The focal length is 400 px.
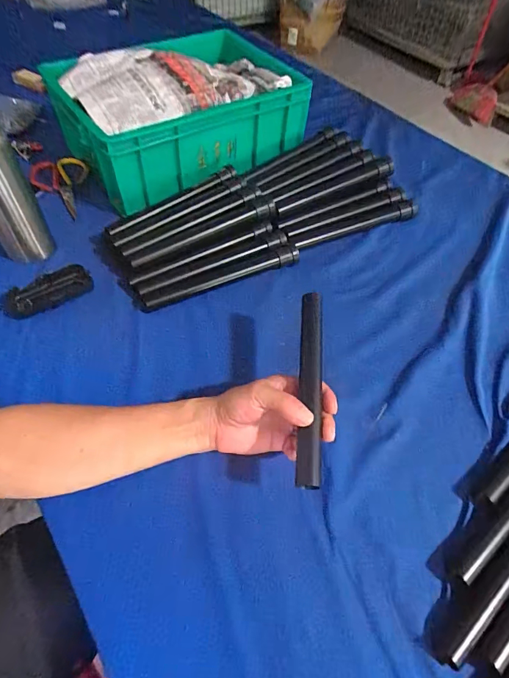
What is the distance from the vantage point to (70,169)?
0.73 m

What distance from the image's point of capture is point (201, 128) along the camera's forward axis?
0.62 meters

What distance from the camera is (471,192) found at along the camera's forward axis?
30.41 inches

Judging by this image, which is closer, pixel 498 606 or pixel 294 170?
pixel 498 606

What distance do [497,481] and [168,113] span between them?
68.2cm

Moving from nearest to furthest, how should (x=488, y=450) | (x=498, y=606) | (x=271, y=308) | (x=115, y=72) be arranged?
(x=498, y=606)
(x=488, y=450)
(x=271, y=308)
(x=115, y=72)

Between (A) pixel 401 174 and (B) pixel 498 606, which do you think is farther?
(A) pixel 401 174

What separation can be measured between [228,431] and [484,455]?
294 millimetres

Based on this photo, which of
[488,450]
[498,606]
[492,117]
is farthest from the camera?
[492,117]

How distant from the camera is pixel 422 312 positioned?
0.59 metres

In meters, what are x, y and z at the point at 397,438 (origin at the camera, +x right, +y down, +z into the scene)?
(0.170, 0.119, 0.475)

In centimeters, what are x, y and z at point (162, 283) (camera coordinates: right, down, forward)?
(-13.3, -8.1, 57.9)

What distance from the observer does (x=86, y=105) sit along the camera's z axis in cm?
59.4

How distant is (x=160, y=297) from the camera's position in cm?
57.6

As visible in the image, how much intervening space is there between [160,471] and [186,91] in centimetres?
58.4

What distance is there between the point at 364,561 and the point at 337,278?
389 millimetres

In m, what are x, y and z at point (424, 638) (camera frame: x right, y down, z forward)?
(0.152, 0.269, 0.358)

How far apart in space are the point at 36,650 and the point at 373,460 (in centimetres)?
43.4

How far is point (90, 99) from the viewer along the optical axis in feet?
1.96

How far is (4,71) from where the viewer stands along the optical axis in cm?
79.6

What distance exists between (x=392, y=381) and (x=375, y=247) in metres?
0.25

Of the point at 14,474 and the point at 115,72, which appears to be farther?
the point at 115,72

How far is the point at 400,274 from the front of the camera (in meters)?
0.63
